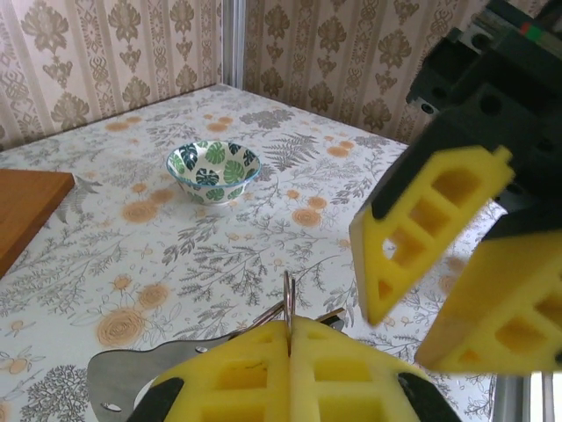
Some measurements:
Give the 3D distance separating the bowl near (212, 171) and the point at (374, 402). Report lengths in mm.
Answer: 474
What's the distance to the point at (347, 246) from the camera position? Report lengths in mm.
Answer: 433
